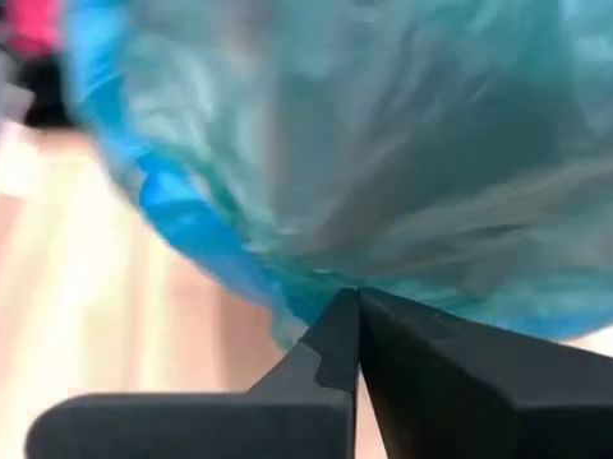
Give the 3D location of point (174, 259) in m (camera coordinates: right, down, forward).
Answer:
(-0.098, 0.022, 0.309)

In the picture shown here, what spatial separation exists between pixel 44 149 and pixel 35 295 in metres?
0.149

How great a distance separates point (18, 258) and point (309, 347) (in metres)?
0.309

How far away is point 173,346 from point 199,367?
24 millimetres

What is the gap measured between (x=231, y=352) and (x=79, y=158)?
0.742 feet

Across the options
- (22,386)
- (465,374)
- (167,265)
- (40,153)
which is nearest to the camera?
(465,374)

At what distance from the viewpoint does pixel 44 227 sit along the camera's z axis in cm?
31.8

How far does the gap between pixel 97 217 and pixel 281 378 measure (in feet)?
1.019

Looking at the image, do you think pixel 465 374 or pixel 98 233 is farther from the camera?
pixel 98 233

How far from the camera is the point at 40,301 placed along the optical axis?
0.281 m

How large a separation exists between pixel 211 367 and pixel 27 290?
141mm

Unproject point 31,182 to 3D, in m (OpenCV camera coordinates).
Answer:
(-0.227, -0.038, 0.343)

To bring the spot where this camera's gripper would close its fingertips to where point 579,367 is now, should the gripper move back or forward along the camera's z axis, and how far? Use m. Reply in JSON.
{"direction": "back", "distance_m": 0.059}

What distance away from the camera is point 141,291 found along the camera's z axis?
29.1cm

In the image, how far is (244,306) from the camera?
28.9 cm

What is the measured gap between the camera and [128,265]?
0.994 ft

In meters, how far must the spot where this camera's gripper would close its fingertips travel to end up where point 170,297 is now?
0.212

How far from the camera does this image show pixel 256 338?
0.905 feet

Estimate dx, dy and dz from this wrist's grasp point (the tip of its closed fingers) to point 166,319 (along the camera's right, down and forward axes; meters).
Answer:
(-0.107, 0.042, 0.171)

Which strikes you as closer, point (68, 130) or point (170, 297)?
point (170, 297)

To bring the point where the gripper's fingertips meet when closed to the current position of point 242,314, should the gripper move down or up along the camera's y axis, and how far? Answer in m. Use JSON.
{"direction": "down", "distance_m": 0.039}

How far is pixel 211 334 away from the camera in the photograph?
0.276 meters

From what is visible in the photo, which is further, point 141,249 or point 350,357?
point 141,249

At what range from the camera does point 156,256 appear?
309 mm

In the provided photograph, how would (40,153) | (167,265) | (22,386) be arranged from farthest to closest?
(40,153) > (167,265) > (22,386)

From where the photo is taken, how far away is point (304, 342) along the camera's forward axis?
0.075 meters

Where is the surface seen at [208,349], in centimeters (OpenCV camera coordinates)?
(-6.3, 7.9, 26.9)
